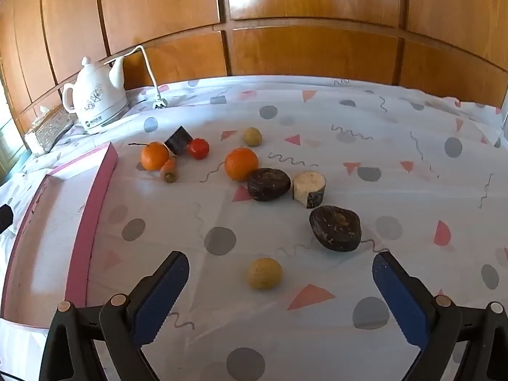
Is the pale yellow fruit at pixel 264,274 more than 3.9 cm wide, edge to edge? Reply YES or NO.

NO.

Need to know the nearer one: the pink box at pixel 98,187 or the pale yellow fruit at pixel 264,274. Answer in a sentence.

Between the pink box at pixel 98,187 and the pale yellow fruit at pixel 264,274, the one that comes first in depth is the pale yellow fruit.

